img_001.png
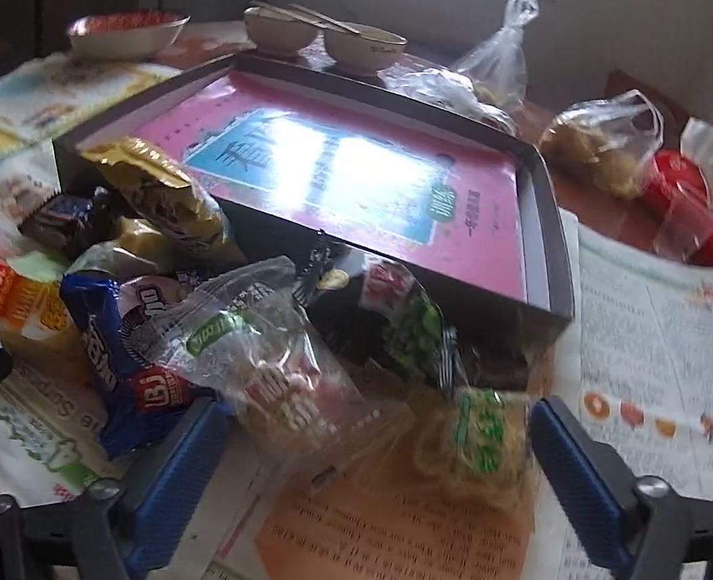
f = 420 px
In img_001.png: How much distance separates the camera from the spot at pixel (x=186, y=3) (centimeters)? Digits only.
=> 82.9
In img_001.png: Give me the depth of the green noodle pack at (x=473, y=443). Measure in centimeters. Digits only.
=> 13.2
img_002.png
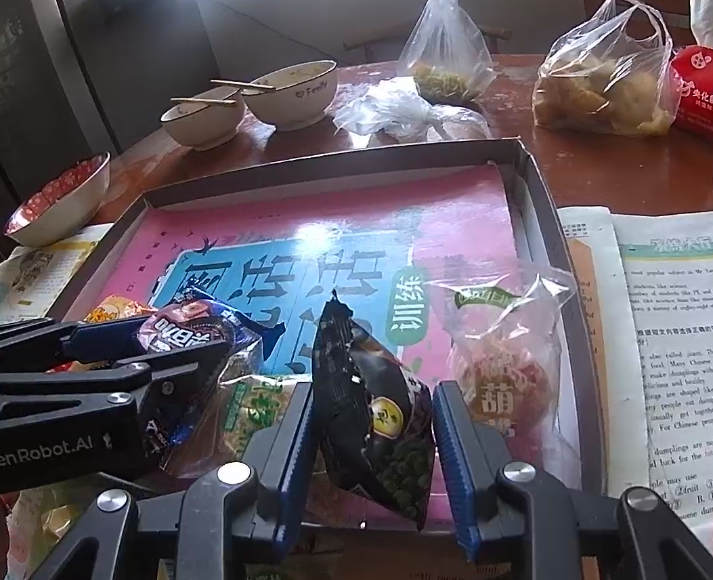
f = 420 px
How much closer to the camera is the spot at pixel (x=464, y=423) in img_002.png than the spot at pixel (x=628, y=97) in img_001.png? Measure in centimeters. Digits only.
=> 30.3
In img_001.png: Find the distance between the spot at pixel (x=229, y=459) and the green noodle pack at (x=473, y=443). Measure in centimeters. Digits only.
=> 8.7
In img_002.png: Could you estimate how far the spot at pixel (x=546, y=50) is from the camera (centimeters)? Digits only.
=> 99.8
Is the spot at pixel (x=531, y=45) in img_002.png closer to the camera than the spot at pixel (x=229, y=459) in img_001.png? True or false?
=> false
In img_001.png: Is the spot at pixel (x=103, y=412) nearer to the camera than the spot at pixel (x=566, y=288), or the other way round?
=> spot at pixel (x=103, y=412)
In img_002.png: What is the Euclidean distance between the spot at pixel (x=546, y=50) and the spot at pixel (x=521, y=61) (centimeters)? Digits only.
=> 69.3
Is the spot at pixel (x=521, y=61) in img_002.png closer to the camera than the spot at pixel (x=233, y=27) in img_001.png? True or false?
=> true
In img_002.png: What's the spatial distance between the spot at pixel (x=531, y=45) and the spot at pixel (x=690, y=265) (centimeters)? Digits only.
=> 113.6
